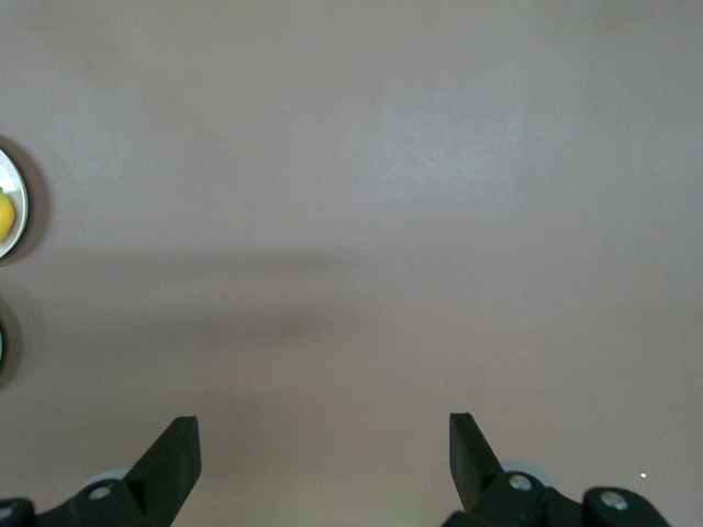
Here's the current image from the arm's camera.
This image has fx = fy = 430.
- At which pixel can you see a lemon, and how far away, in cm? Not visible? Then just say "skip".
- (6, 214), 59 cm
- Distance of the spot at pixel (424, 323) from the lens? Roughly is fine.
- Depth: 63 cm.
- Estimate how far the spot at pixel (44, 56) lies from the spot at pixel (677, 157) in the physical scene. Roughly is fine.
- I get 89 cm.
